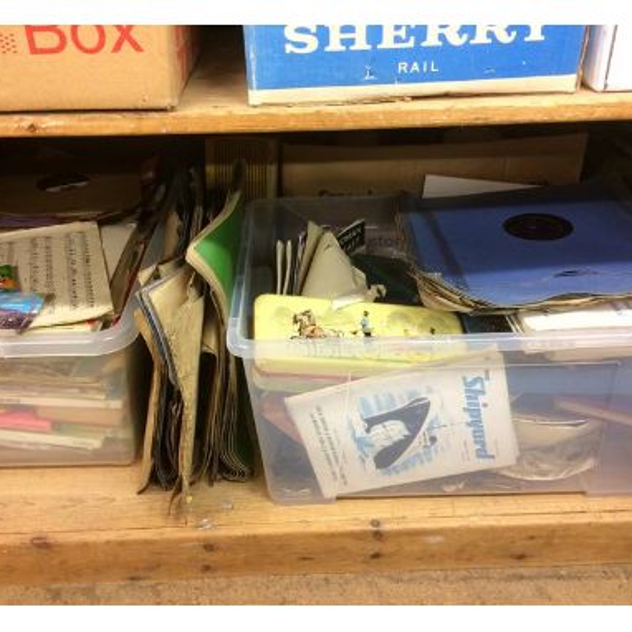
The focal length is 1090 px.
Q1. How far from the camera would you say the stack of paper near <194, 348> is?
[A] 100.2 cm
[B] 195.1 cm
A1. A

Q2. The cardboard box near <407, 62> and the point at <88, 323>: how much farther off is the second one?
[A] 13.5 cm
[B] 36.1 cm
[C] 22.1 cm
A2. A

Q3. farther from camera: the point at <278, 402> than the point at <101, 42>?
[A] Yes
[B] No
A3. A

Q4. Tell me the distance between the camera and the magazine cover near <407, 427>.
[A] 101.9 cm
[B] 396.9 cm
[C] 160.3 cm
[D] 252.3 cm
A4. A

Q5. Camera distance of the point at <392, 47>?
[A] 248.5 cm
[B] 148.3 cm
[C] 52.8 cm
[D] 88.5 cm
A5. D

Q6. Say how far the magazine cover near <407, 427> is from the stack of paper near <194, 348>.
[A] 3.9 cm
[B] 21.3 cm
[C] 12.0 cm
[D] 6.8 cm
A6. B

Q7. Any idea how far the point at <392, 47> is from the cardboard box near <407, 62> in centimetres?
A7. 1.8 cm

